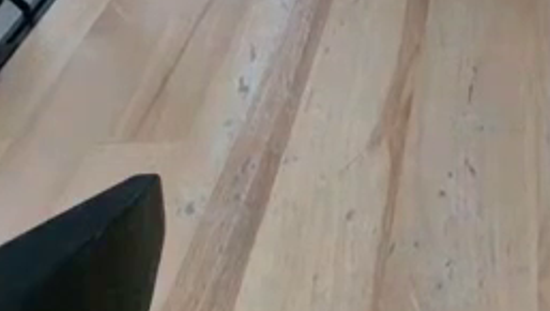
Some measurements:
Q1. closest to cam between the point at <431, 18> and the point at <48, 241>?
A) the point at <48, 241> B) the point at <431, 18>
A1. A

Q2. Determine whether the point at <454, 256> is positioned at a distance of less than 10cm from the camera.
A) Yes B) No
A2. B

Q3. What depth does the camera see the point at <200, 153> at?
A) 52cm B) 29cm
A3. B

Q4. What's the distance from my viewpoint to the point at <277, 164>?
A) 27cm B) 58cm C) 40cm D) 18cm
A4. A

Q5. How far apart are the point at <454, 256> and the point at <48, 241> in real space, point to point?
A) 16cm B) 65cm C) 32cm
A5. A

